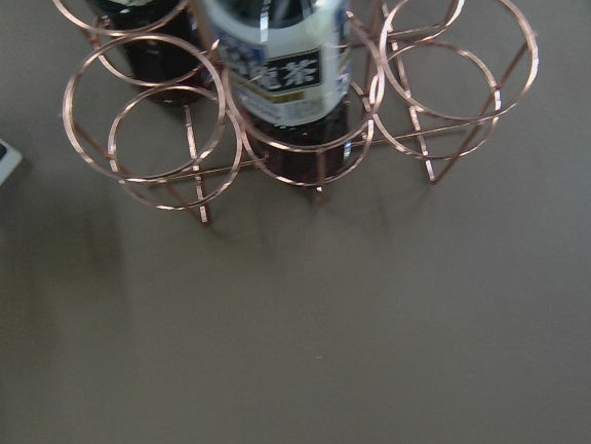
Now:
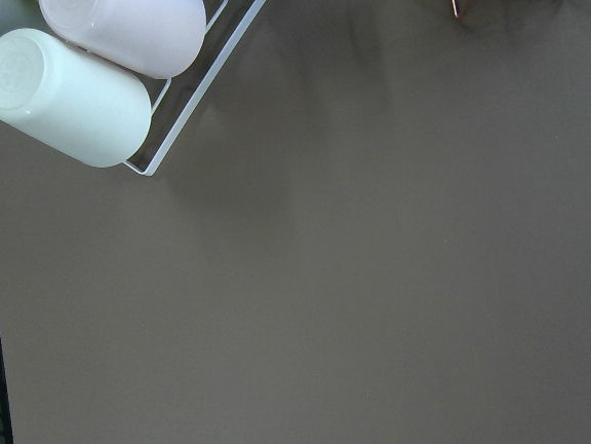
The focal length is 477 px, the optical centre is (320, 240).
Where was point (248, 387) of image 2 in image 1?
out of view
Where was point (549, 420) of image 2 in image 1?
out of view
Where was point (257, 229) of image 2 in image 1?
out of view
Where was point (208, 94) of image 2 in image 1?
out of view
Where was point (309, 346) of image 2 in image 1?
out of view
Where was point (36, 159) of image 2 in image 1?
out of view
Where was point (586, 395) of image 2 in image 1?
out of view
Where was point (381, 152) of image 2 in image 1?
[34, 397]
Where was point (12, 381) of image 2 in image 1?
out of view
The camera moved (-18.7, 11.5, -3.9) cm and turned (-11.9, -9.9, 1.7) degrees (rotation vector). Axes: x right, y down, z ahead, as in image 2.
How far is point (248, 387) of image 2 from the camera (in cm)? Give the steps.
In image 1: out of view, so can't triangulate
Depth ≈ 42.7 cm
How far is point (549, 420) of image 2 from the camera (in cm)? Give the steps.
In image 1: out of view, so can't triangulate
Depth ≈ 39.5 cm
